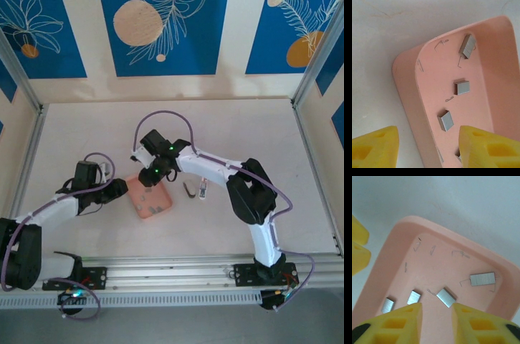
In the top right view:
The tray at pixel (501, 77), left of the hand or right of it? right
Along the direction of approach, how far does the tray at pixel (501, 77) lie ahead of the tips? approx. 0.105 metres
